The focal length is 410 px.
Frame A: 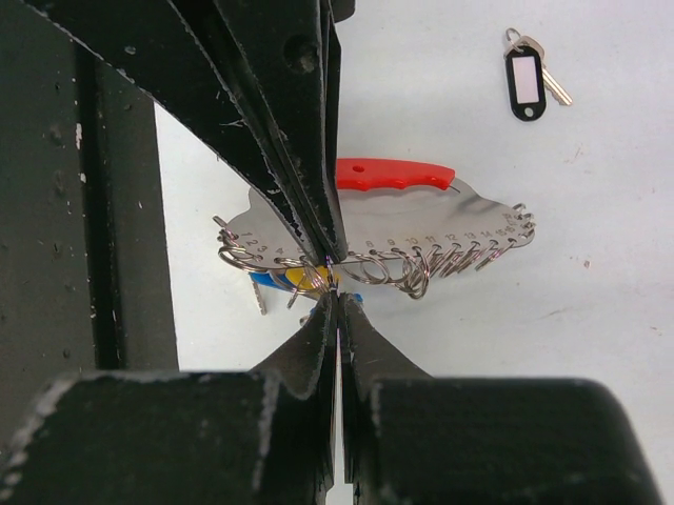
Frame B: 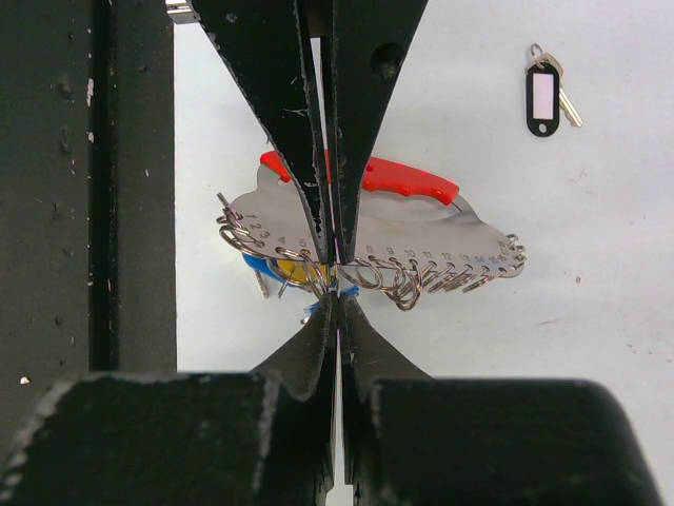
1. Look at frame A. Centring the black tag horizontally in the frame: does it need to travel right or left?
left
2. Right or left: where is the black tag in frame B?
right
